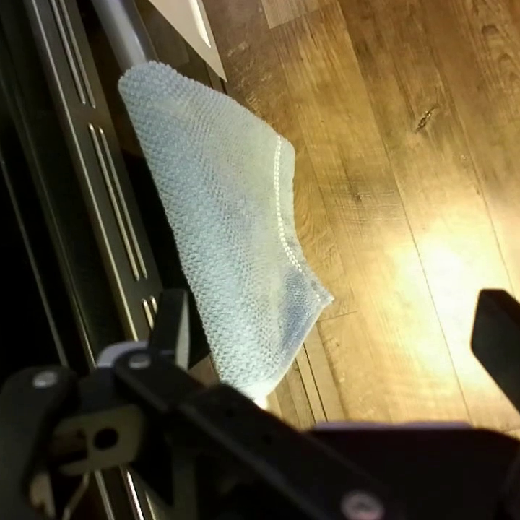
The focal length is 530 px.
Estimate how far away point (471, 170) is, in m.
1.06
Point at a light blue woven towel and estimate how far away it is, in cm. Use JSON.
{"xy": [262, 284], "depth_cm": 37.5}
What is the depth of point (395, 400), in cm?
111.0
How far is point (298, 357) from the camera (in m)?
1.16
